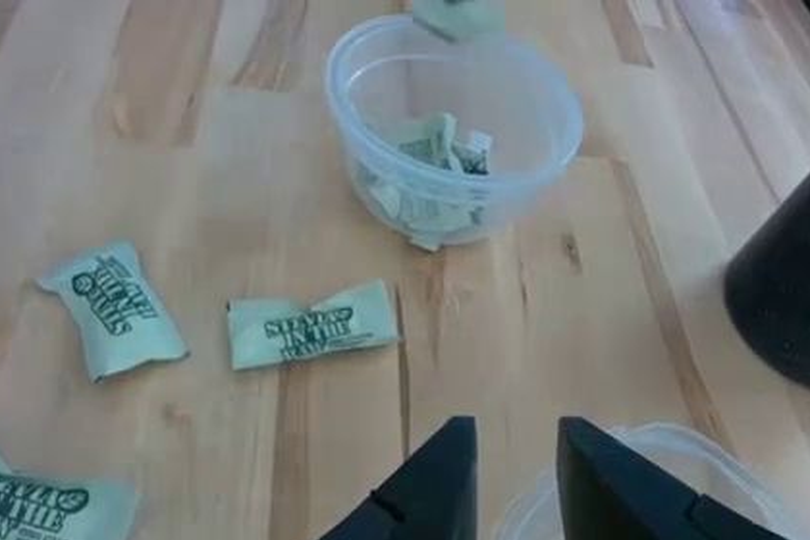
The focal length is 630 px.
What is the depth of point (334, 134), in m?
0.299
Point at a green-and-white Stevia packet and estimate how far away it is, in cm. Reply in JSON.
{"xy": [47, 523], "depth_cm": 17.9}
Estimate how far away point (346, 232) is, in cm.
26.7
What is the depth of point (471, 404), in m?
0.237
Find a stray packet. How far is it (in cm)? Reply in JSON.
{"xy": [284, 330], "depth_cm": 23.0}
